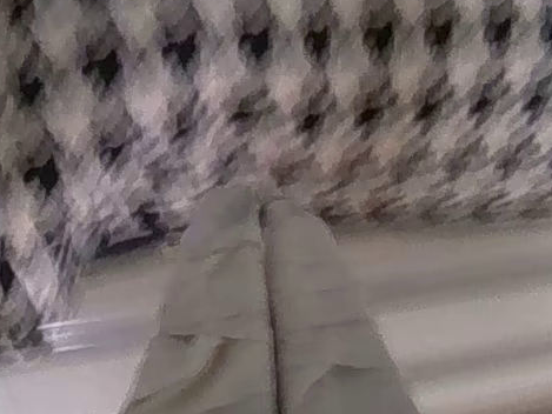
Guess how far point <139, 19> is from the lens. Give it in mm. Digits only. 198
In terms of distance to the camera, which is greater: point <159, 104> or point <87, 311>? point <87, 311>
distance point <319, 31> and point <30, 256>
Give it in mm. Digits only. 100
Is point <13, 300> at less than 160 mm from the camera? Nope.
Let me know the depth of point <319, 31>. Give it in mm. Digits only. 216
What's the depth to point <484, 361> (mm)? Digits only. 396
